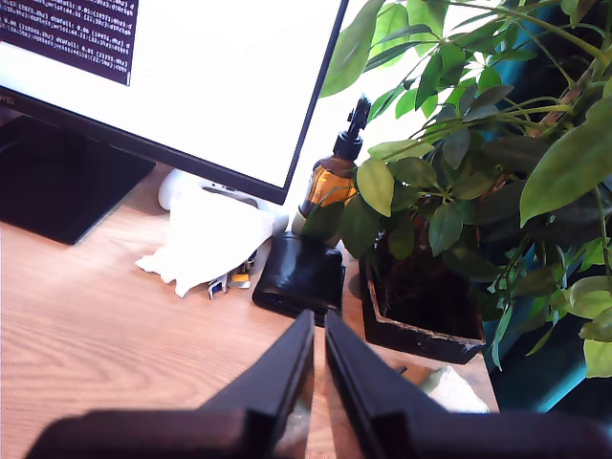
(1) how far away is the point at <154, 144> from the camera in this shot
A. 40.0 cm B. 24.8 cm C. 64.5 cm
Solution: A
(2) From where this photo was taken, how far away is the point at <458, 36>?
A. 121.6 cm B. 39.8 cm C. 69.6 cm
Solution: B
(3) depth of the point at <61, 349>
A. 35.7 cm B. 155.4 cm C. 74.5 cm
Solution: A
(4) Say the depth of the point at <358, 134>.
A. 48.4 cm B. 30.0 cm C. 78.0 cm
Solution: A
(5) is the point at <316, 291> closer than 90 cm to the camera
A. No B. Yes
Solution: B
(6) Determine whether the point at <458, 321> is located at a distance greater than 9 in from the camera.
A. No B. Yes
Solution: B
